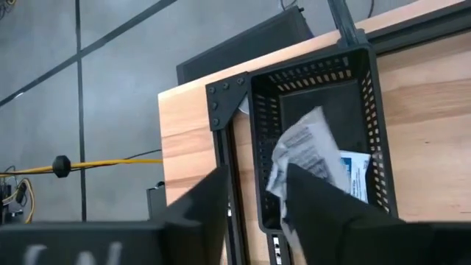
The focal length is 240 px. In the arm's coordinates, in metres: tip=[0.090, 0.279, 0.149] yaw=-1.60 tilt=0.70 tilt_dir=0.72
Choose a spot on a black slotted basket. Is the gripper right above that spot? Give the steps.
Black slotted basket: pixel (329, 79)
Going straight down, the gripper lands at: (325, 172)
Offset right in the image ≈ 0.012 m
Offset up in the image ≈ 0.091 m
Image right, in the arm's axes = (cos(yaw), sin(yaw)) = (cos(-1.60), sin(-1.60)) = (-0.029, -1.000)
Image up, in the arm's axes = (-sin(yaw), cos(yaw)) = (1.000, -0.029)
Move = offset right × image right + offset up × image up = 0.012 × (-0.029, -1.000) + 0.091 × (1.000, -0.029) = (0.091, -0.015) m
New position = tip + move = (0.090, 0.279) + (0.091, -0.015) = (0.181, 0.264) m
Distance to move = √(0.091² + (-0.015)²) = 0.092 m
Lined up (within 0.02 m)? 0.092 ≥ 0.02, so no
